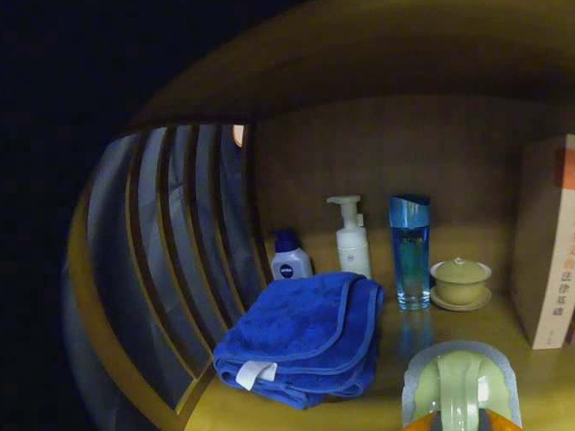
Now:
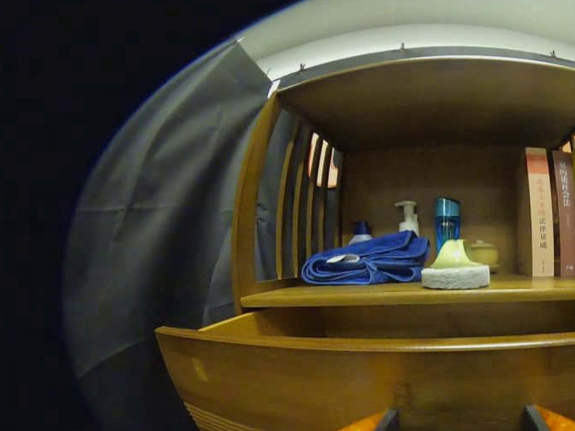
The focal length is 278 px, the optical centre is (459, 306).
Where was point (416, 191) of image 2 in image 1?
[363, 175]
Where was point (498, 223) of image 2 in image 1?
[488, 223]
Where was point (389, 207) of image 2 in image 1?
[320, 203]
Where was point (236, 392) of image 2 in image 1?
out of view
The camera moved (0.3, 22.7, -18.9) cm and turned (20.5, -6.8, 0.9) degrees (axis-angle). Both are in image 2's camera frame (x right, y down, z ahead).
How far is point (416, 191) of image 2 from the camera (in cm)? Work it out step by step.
Same point in image 1: (363, 175)
Lens distortion: too large to triangulate
Depth: about 59.7 cm
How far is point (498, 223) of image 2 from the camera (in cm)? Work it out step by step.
Same point in image 1: (488, 223)
Lens distortion: too large to triangulate
Depth: about 61.8 cm
